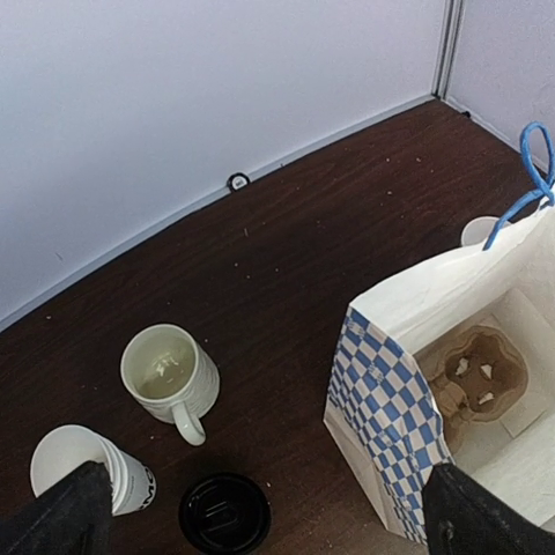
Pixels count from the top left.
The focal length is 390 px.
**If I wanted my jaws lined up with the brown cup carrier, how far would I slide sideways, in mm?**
271 to the right

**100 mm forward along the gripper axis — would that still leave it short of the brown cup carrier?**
Yes.

